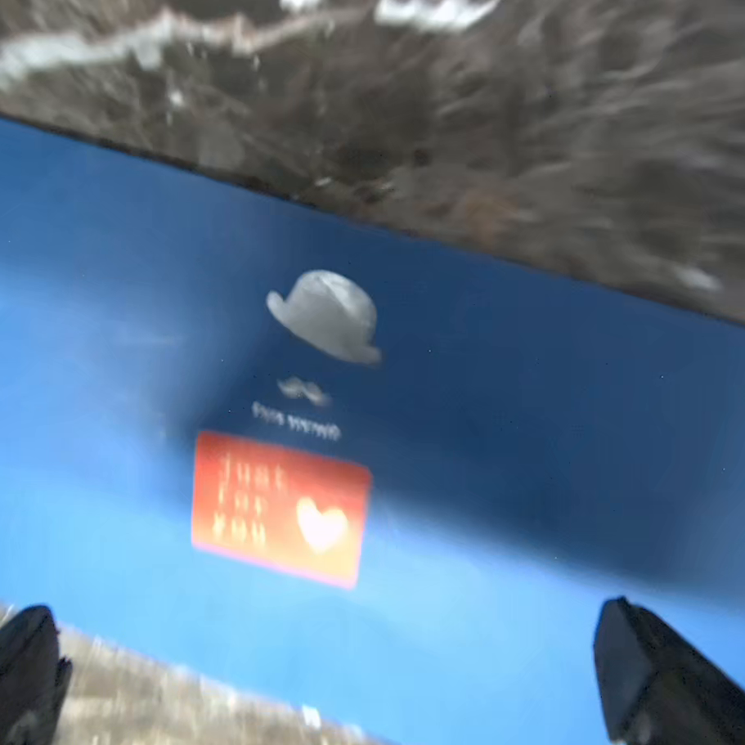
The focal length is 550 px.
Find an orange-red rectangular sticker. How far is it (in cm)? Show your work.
Position in the image: (278, 499)
Opposite edges: (195, 489), (364, 528)
Size in the image = sqrt((364 - 195)^2 + (528 - 489)^2) = 173 px
Actual size ≈ 3.7 cm
Depth = focal length * actual size / size in the image = 550 * 3.7 / 173 = 11.8 cm
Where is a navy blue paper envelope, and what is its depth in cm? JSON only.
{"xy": [87, 315], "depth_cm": 11.3}
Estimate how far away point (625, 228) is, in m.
0.093
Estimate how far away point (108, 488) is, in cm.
12.4
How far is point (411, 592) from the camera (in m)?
0.120
